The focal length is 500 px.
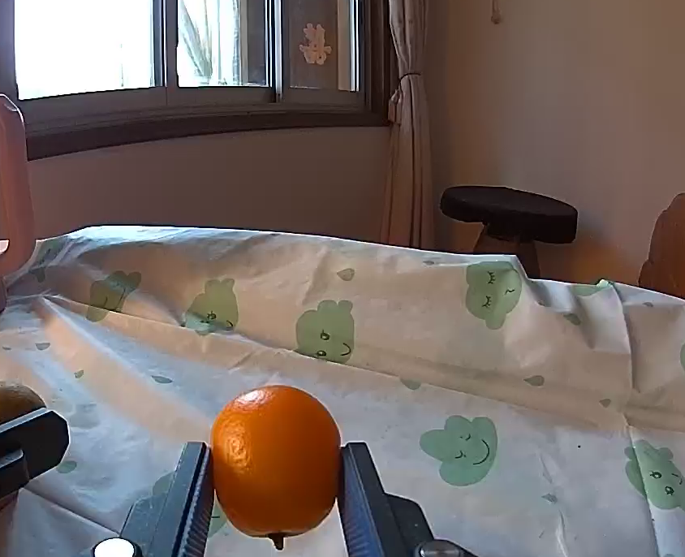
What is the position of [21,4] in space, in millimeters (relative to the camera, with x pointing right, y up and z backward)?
(-781, 739, -943)

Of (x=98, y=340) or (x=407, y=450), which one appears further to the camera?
(x=98, y=340)

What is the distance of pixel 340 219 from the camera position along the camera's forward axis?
2134mm

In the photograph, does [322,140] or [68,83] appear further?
[322,140]

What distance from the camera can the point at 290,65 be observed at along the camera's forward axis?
1.822 m

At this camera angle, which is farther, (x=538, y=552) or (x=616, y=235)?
(x=616, y=235)

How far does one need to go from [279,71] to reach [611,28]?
1545 mm

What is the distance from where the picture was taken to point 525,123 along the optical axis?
7.342 ft

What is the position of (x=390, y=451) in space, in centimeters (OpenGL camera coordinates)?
(2.7, -9.2, -25.5)

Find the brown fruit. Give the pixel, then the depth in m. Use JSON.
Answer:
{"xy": [2, 406], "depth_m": 0.120}

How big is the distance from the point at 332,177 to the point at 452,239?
751 millimetres

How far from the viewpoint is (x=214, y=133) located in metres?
1.487

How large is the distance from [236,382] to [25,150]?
0.886 feet

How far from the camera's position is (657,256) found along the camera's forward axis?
1.570m

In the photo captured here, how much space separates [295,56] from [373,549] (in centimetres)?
200.4

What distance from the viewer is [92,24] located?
115.2cm

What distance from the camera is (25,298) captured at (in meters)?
0.405

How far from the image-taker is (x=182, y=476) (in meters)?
0.096
